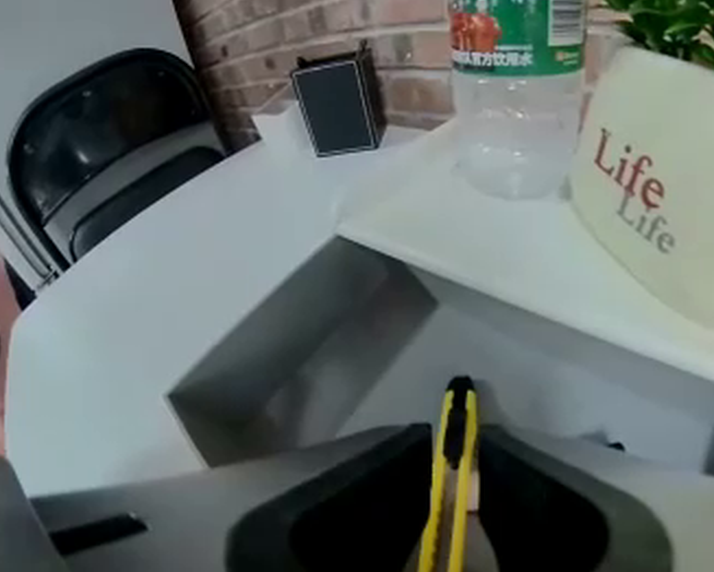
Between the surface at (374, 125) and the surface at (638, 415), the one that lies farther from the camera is the surface at (374, 125).
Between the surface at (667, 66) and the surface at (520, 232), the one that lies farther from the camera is the surface at (520, 232).
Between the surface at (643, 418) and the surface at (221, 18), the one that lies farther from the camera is the surface at (221, 18).
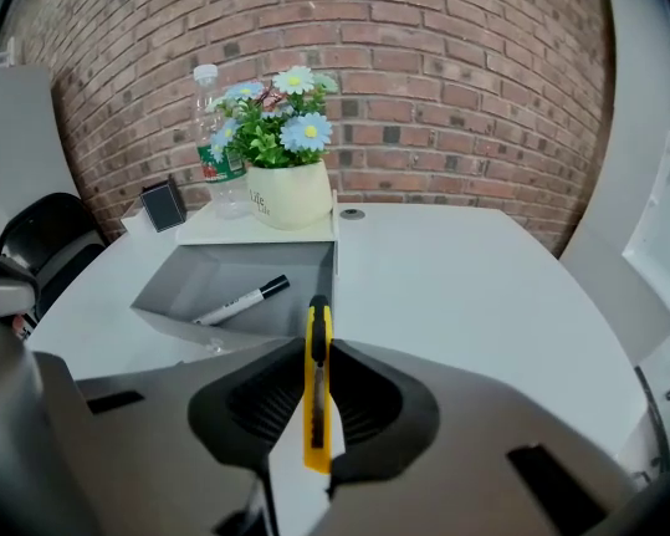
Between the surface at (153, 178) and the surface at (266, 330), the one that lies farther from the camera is the surface at (153, 178).
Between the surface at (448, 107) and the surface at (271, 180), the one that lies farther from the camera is the surface at (448, 107).
